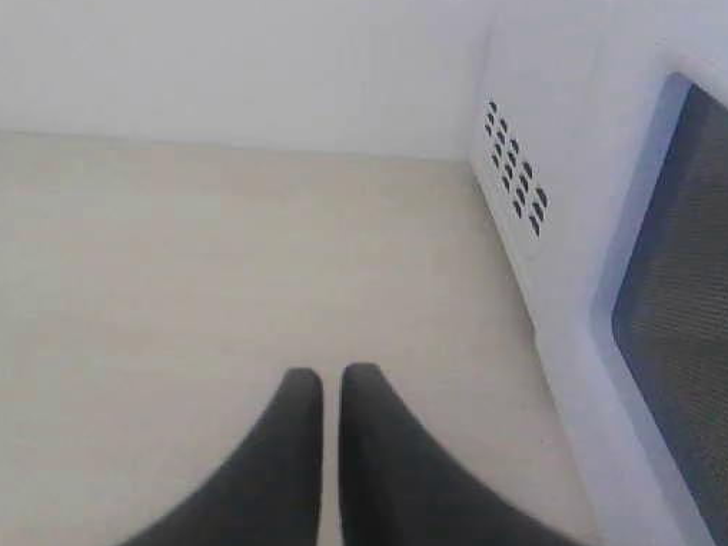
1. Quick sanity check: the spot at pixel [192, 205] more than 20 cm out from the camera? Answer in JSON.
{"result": true}
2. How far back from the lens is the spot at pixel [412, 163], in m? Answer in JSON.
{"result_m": 0.475}
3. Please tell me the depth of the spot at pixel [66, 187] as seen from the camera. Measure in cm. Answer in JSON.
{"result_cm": 40.7}
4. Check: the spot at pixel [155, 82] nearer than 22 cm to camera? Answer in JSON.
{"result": false}
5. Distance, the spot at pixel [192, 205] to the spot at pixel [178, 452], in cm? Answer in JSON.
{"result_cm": 18.8}
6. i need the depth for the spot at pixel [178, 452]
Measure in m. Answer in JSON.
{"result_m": 0.249}
